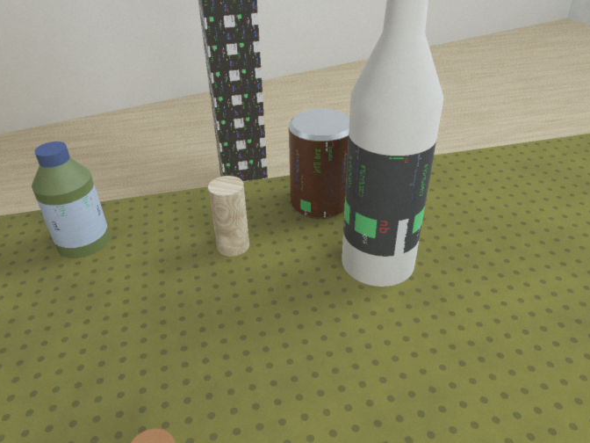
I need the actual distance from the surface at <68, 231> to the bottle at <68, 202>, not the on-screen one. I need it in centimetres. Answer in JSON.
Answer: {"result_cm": 3.6}
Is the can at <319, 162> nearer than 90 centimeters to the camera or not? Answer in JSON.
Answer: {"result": true}
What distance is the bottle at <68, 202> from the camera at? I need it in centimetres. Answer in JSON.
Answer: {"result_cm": 50.1}
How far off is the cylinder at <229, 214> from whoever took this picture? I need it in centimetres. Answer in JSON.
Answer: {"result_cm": 50.7}
